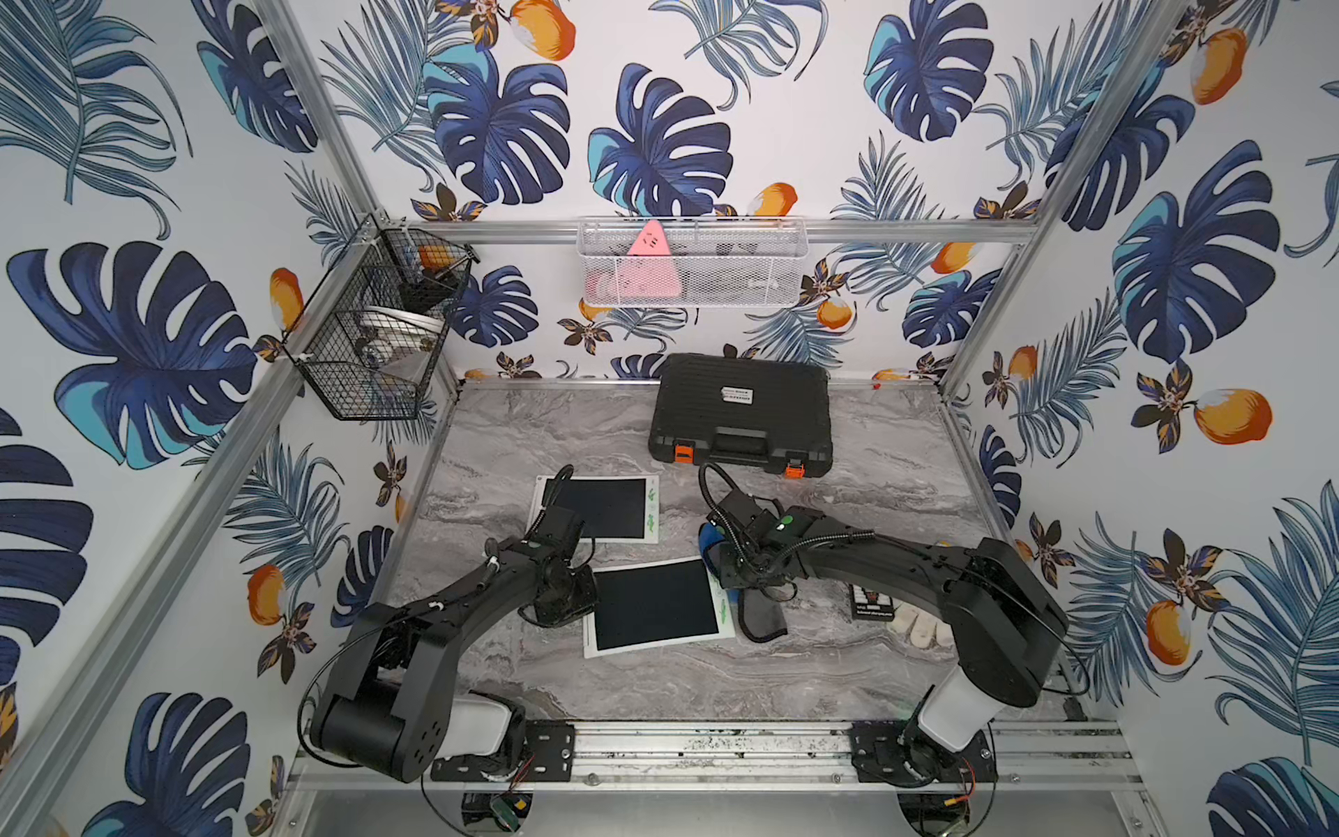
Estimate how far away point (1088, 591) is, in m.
0.848
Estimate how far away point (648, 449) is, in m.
1.078
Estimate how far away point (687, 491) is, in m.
1.047
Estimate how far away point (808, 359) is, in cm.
124.1
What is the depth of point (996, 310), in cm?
106.2
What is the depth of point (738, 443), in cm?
106.7
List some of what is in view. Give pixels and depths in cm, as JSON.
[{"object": "black plastic tool case", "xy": [726, 410], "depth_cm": 110.9}, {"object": "black wire basket", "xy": [371, 345], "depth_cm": 84.8}]
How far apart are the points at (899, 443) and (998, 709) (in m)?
0.689
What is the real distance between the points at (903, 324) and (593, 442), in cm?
73.3
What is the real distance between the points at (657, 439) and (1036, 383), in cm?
72.1
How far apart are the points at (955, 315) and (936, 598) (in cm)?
86.0
